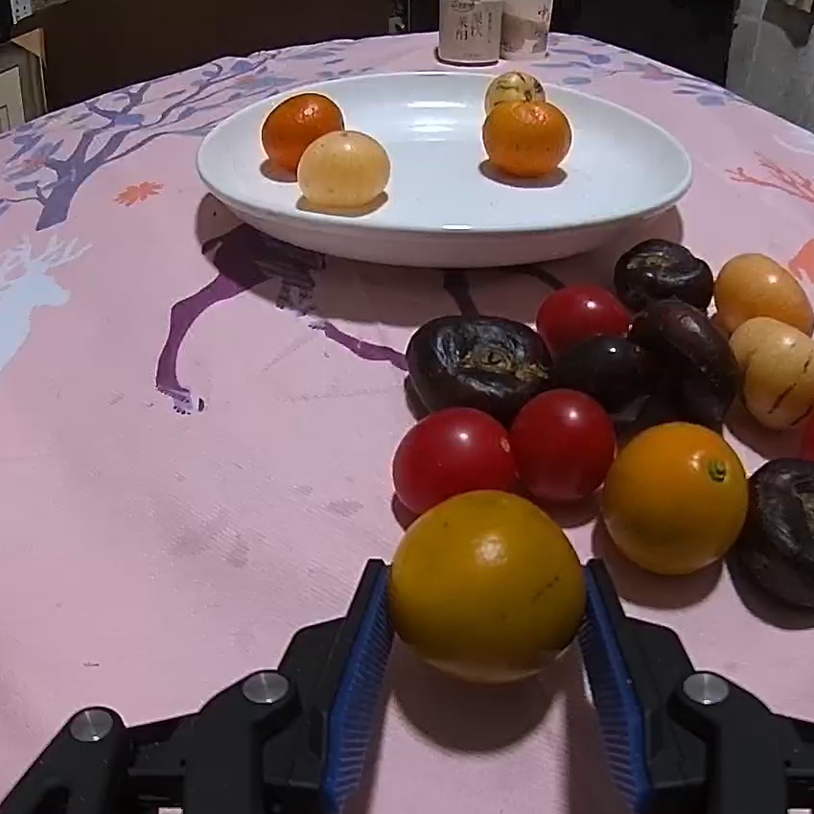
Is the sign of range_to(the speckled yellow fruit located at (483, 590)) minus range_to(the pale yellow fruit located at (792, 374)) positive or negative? Negative.
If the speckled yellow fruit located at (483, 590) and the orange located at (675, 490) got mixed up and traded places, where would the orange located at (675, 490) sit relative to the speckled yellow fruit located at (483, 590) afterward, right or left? Left.
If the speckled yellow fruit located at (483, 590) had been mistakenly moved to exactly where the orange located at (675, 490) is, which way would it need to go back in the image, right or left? Left.
